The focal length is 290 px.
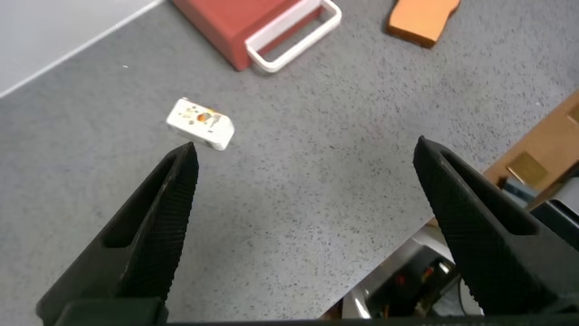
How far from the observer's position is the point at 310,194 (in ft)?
1.308

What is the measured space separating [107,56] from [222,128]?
0.270m

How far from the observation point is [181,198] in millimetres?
102

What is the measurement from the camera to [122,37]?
1.633ft

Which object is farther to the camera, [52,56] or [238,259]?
[52,56]

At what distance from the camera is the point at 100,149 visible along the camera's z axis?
43.4 centimetres

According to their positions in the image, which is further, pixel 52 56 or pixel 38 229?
pixel 52 56

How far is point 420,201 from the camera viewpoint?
38.9 centimetres

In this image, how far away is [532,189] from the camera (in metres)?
0.449

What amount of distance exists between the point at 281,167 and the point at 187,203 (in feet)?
1.004

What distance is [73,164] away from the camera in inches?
16.90

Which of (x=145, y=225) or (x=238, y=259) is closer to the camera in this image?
(x=145, y=225)

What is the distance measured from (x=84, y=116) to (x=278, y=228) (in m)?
0.351

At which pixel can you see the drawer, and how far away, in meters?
[243,25], 0.393 meters

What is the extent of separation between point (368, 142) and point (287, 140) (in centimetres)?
11.6

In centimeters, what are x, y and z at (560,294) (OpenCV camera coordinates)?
(5.9, 2.9, 6.2)

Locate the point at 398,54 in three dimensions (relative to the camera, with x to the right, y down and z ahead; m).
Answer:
(0.181, -0.169, 0.460)

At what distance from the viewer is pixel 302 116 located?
435 millimetres
